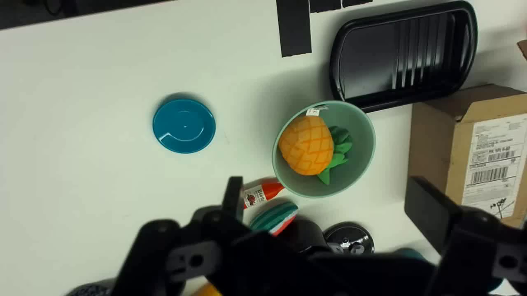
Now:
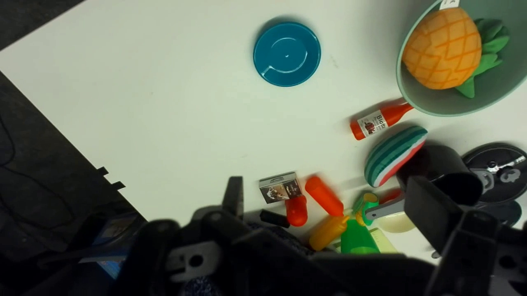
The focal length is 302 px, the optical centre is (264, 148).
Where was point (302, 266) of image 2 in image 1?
on the gripper
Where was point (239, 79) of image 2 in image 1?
[135, 140]
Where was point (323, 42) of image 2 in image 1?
[219, 121]
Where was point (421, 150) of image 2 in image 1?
[292, 224]
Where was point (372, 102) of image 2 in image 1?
[256, 177]
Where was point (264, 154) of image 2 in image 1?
[150, 215]
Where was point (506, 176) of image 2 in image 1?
[354, 250]
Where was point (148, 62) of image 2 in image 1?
[37, 107]
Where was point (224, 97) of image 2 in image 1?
[117, 154]
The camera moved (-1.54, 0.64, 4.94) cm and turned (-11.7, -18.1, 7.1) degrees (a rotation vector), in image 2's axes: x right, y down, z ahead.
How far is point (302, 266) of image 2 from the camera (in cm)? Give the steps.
In image 1: it moves with the camera, so can't triangulate
Depth by eye: about 8.3 cm
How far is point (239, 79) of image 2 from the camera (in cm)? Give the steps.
In image 1: (135, 140)
Lens distortion: small
With the camera's turn undone = (135, 140) rotated by (11.7, 18.1, -7.1) degrees = (232, 89)
Shift in y = 89 - 79 = 10 px
Pixels from centre = 89 - 148 = -59 px
Depth = (focal length * move down - pixels from centre * move ahead) / shift = (302 * 0.64 - (-59) * 4.94) / 10 = (193.28 - (-291.46)) / 10 = 484.74 / 10 = 48.5 cm
